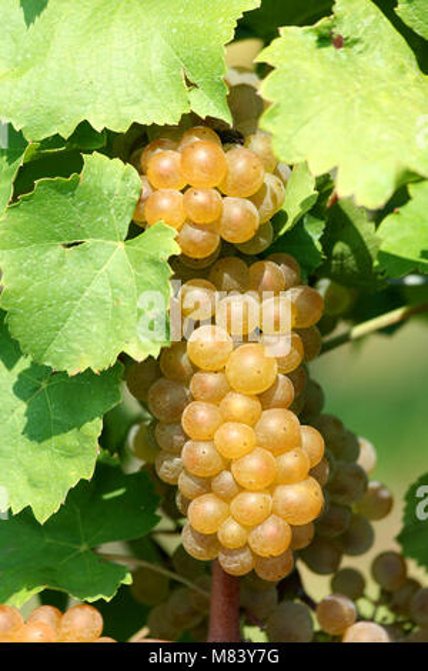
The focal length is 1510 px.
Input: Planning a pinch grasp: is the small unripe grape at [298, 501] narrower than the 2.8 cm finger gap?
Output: yes
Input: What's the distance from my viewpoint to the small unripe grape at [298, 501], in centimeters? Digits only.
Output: 44.5
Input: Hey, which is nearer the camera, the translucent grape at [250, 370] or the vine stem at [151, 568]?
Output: translucent grape
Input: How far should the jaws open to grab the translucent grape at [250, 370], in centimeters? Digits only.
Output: 1.5
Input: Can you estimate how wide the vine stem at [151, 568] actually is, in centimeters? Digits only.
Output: 0.2
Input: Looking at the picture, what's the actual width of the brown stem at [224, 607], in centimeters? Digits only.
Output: 0.9
